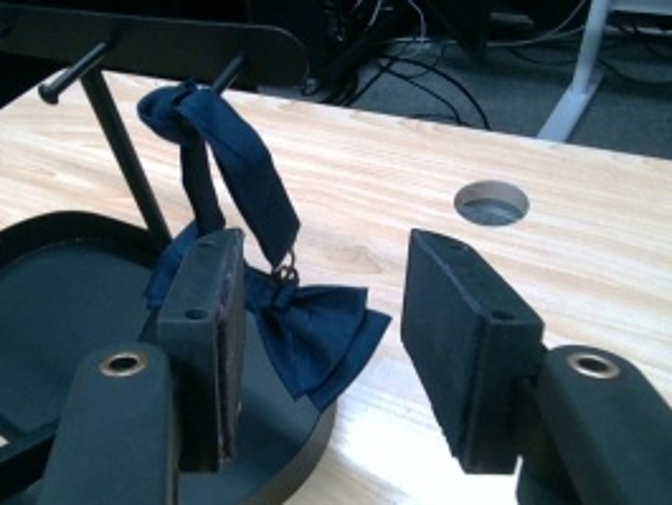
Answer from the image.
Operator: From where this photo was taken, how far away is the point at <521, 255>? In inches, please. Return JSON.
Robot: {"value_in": 14.3}
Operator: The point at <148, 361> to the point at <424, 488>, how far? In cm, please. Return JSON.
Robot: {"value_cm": 22.9}
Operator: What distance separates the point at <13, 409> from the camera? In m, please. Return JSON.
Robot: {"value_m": 0.312}
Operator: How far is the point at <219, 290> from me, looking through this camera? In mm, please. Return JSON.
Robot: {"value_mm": 79}
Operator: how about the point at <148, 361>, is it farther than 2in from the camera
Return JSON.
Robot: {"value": true}
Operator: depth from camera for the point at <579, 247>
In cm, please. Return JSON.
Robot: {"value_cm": 36.2}
